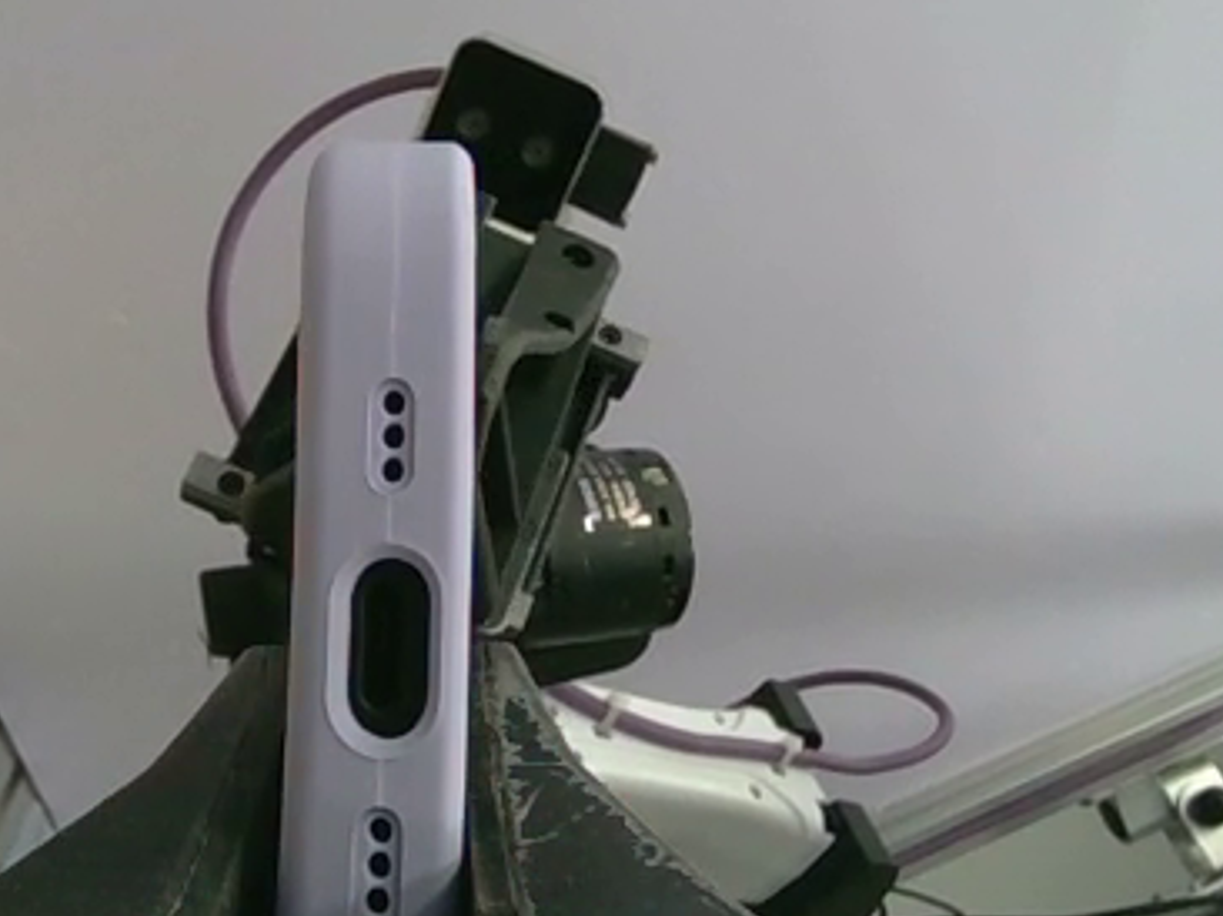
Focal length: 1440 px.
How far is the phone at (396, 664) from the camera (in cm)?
9.5
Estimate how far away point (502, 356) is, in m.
0.301
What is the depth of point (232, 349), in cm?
75.3
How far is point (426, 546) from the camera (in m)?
0.094
